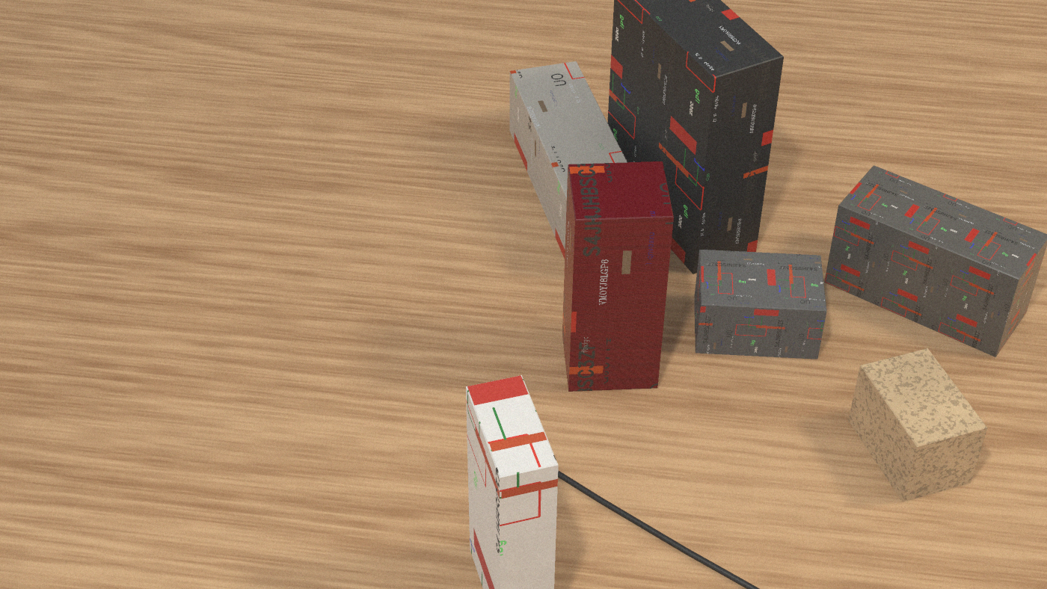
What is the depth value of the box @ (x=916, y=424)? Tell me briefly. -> Somewhere near 1.17 metres.
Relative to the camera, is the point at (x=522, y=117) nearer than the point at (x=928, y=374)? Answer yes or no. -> no
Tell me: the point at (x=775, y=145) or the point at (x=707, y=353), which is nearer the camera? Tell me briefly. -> The point at (x=707, y=353).
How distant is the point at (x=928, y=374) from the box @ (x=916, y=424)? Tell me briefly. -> Roughly 0.05 metres in a straight line.
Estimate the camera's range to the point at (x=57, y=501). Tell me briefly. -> Depth: 1.19 metres.
